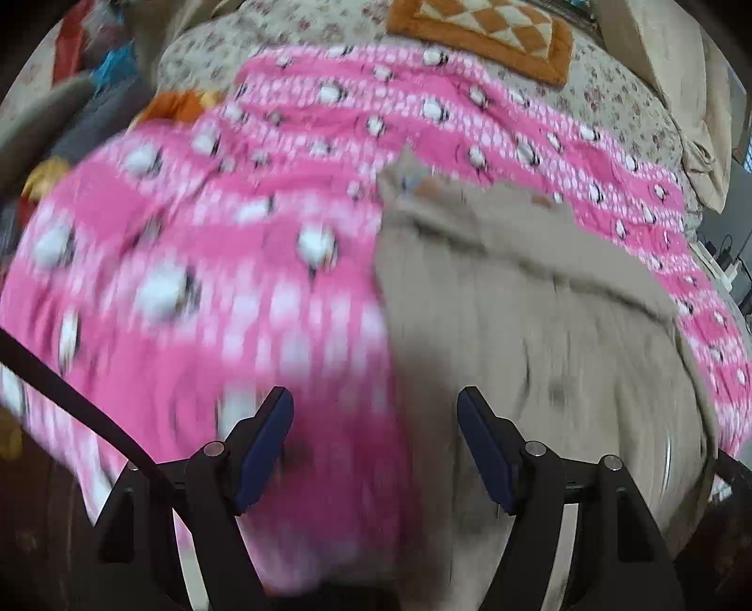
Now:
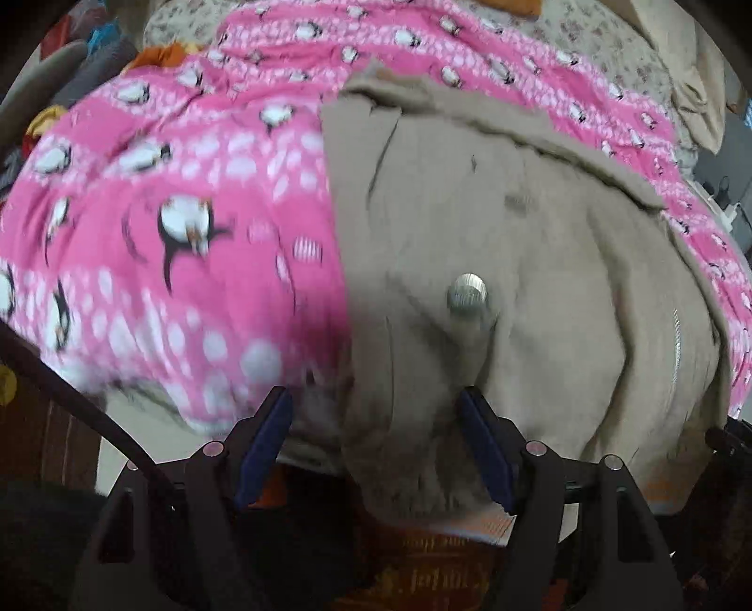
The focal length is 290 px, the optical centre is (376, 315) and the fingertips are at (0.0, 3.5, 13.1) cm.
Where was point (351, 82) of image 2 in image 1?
[397, 200]
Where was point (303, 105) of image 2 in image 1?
[345, 230]
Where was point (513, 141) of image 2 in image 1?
[552, 280]
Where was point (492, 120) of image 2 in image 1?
[536, 256]
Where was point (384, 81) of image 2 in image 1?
[429, 201]
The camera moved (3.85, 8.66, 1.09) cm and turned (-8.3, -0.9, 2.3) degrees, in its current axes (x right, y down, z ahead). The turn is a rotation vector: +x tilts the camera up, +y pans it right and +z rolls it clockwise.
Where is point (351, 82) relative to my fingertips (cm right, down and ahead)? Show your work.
Match in image 1: (397, 200)
Lens distortion: too large to triangulate
Depth: about 19.5 cm
Right of the camera: about -2.2 cm
Down from the camera: about -20.7 cm
From the fingertips = (right, down, depth) - fingertips = (-2.2, -20.7, 19.5) - (0.0, 3.5, 13.1) = (-2.2, -24.2, 6.4) cm
Would the fingertips close on that exact spot? no
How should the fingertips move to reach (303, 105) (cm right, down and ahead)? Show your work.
Match in image 1: (345, 230)
Lens distortion: too large to triangulate
Depth: about 19.9 cm
Right of the camera: about -6.4 cm
Down from the camera: about -18.4 cm
From the fingertips = (right, down, depth) - fingertips = (-6.4, -18.4, 19.9) - (0.0, 3.5, 13.1) = (-6.4, -21.9, 6.8) cm
Would the fingertips close on that exact spot? no
